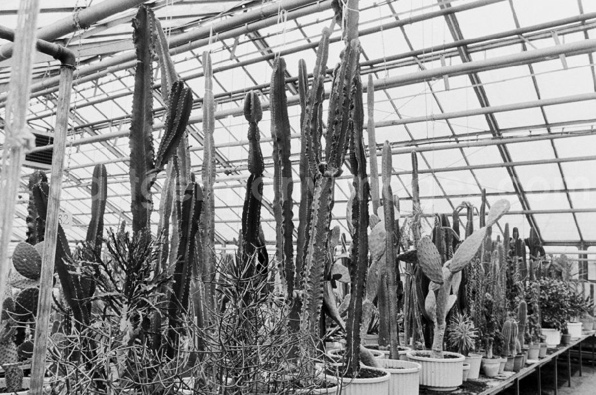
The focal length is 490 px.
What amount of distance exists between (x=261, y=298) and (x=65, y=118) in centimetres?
77

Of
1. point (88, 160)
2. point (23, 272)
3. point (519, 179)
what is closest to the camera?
point (23, 272)

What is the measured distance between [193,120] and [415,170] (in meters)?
4.39

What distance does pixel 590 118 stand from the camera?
26.8ft

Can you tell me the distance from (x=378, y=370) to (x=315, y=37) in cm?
656

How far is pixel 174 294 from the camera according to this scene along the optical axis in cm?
173

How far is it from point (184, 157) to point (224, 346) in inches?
41.5

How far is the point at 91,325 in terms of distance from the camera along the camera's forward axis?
1414 mm

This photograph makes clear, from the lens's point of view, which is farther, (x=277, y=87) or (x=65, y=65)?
(x=277, y=87)

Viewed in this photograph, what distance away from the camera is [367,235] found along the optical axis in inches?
91.6

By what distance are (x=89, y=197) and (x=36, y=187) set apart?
13838mm

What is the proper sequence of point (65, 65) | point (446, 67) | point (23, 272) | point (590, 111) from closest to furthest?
1. point (65, 65)
2. point (23, 272)
3. point (446, 67)
4. point (590, 111)

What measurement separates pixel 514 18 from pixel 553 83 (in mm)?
1457

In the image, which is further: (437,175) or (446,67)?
(437,175)

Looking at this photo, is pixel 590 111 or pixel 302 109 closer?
pixel 302 109

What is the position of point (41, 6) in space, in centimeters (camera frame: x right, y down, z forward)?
(-249, -185, 473)

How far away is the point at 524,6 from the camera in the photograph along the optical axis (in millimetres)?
6965

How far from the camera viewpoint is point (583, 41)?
4.92 meters

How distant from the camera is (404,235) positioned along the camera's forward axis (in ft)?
12.8

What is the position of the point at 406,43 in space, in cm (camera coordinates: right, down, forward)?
(172, -246, 776)

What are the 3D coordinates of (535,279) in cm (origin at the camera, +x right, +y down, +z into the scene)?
(280, 97, 574)

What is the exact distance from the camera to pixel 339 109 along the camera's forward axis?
2.11 meters

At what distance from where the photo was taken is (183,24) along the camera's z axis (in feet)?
20.3
